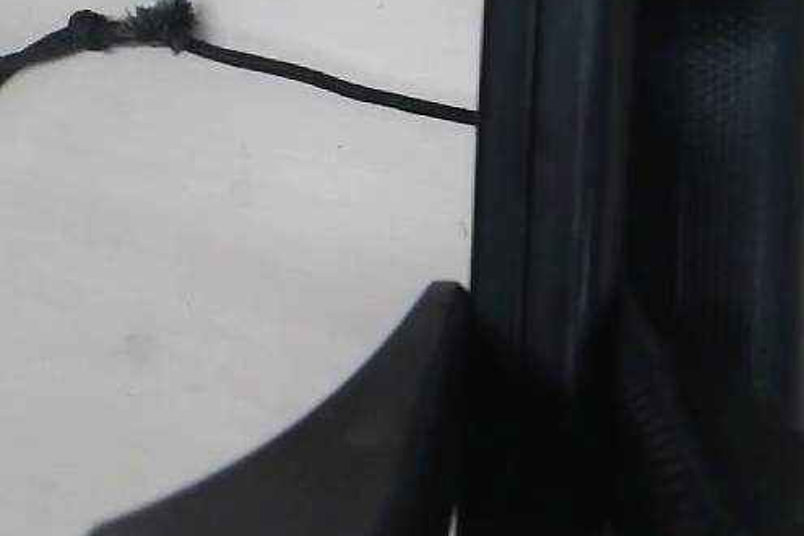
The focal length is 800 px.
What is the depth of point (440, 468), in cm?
8.9
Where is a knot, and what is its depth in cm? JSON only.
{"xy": [91, 30], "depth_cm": 39.2}
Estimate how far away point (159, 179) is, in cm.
38.1
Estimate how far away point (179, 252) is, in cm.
37.6
